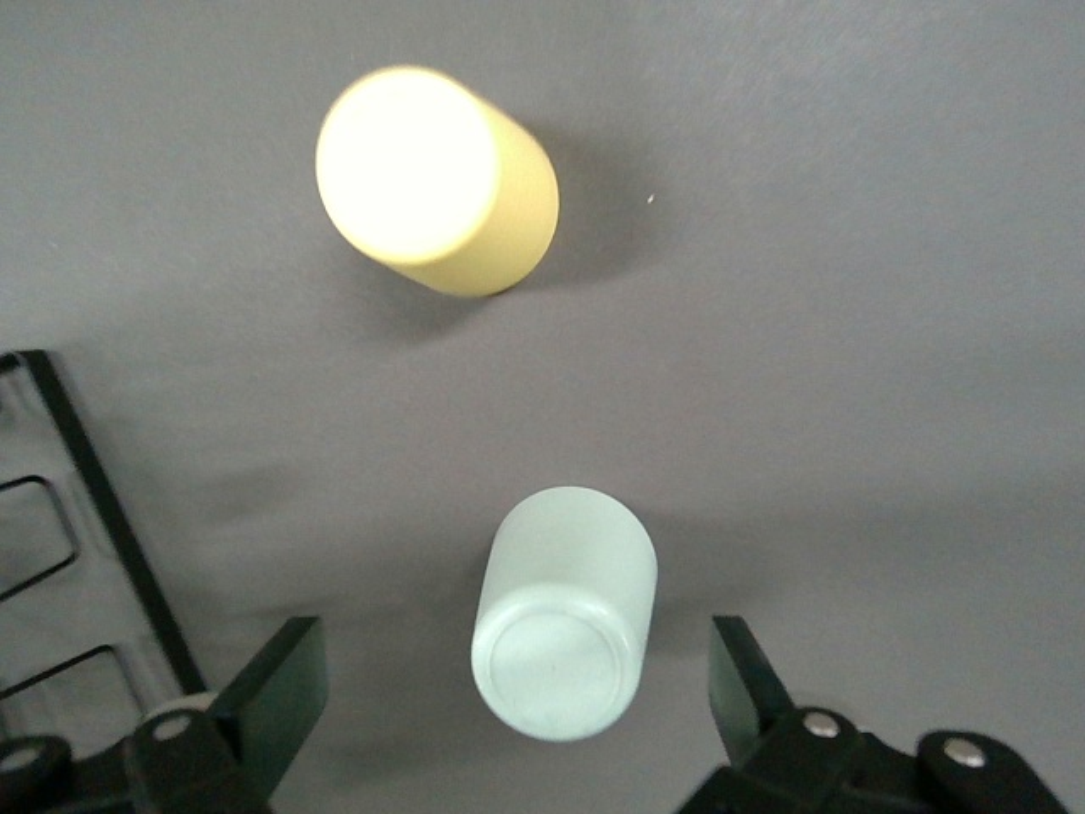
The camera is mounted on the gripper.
Query: Let's figure out how wide the yellow cup is. Measure in cm.
Result: 5.6
Query: How far is the yellow cup from me, looking through this camera? Measure in cm.
Result: 19.2
